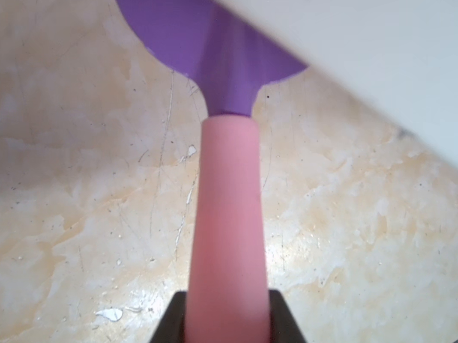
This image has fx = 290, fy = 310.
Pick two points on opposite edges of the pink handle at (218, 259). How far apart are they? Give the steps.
Physical size ≈ 2.0 cm
Edge pixels: (191, 259), (265, 259)
Size in pixels = 265 - 191 = 74 px
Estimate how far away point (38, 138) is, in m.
0.19
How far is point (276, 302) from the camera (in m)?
0.07
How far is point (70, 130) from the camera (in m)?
0.20
